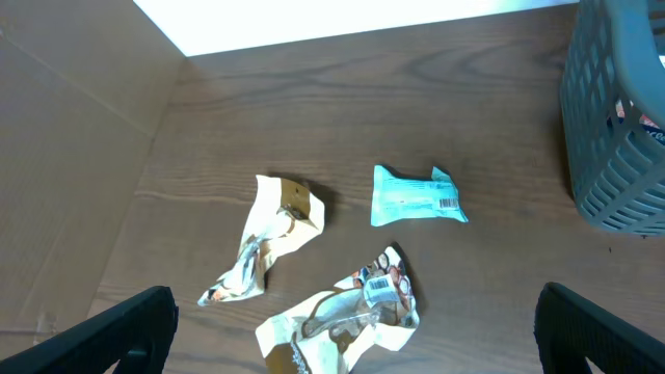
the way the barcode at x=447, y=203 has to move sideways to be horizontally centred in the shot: left.
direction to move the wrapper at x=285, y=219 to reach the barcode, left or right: right
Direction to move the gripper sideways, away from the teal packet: left.
